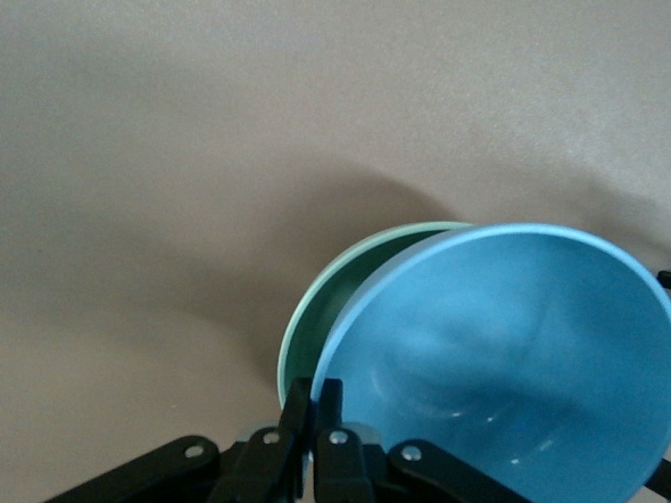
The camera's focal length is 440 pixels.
What is the Euclidean distance between the surface at x=129, y=270 and the surface at x=665, y=485? Use inches. Round it. Return JSON.
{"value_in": 12}
I need to know if the surface at x=464, y=283 is closer than 15 inches to the camera. Return JSON.
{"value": true}
In this picture, how far from the camera is the surface at x=129, y=270? Use inches. Round it. Return JSON.
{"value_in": 9}
Is the surface at x=313, y=114 in excess of 10 inches from the lens? Return JSON.
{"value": false}
What's the z-distance of the surface at x=429, y=394 from the camera? Use inches. Round it. Return JSON.
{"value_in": 8}
What is the depth value of the surface at x=431, y=410? Use inches. Round it. Return JSON.
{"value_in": 8}
Which one is less deep in the scene, the surface at x=665, y=485 or the surface at x=173, y=481? Return JSON.
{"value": "surface at x=173, y=481"}
